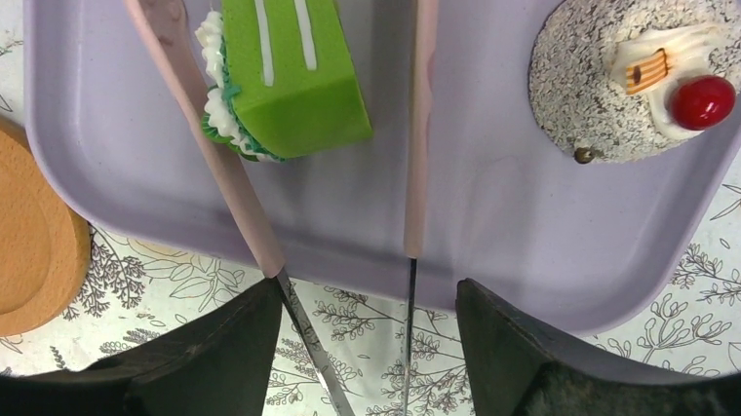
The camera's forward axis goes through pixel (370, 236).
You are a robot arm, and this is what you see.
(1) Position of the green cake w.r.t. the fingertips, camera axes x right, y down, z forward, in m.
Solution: (-0.019, -0.048, -0.053)
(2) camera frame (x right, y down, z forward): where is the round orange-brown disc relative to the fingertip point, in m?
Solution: (-0.126, -0.018, 0.002)
